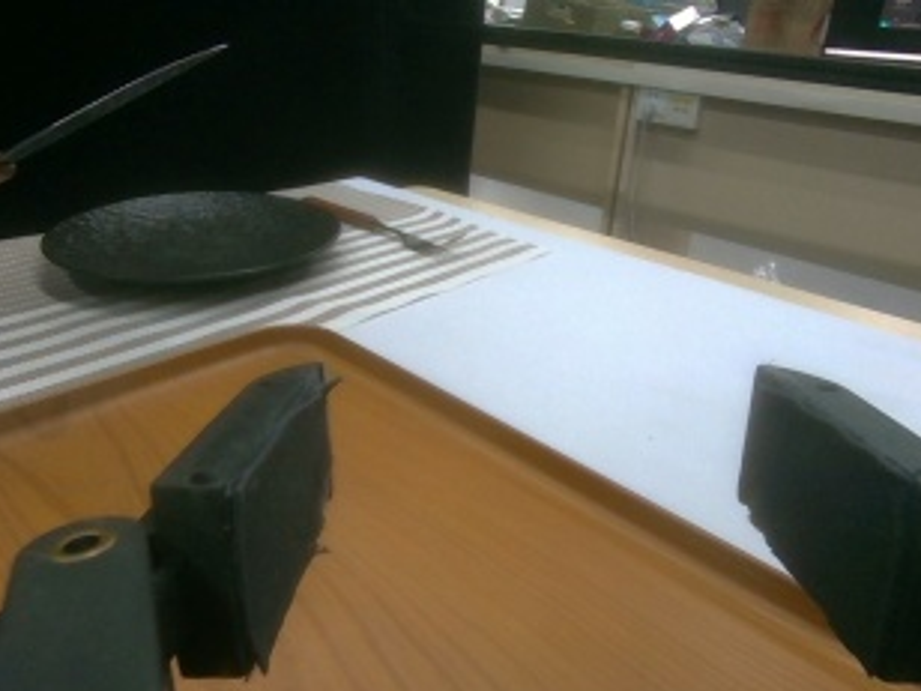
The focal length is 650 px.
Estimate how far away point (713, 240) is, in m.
1.325
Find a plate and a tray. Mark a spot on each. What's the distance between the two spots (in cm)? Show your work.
Plate: at (192, 234), depth ≈ 51.5 cm
Tray: at (473, 551), depth ≈ 24.4 cm
Difference in the image plane ≈ 28.2 cm
Depth difference = 51.5 − 24.4 = 27.1 cm
Distance = √(difference in the image plane² + depth difference²) = √(28.2² + 27.1²) = 39.1 cm
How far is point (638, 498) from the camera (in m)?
0.263
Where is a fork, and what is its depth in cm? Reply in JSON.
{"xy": [384, 225], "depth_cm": 58.3}
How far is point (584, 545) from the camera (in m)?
0.251
